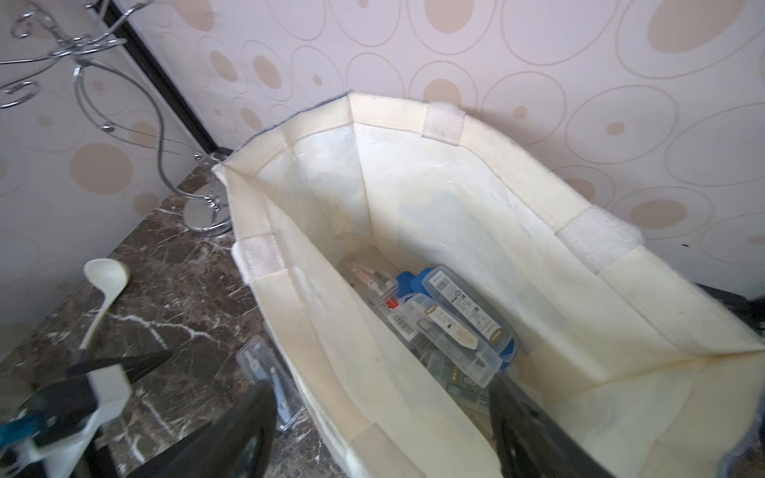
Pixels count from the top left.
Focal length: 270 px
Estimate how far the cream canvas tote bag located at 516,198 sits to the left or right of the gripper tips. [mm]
Right 111 mm.
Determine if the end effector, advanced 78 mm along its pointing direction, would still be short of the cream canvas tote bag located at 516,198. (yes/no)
Yes.
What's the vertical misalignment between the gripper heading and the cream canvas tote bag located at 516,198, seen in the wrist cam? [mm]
Up 16 mm.
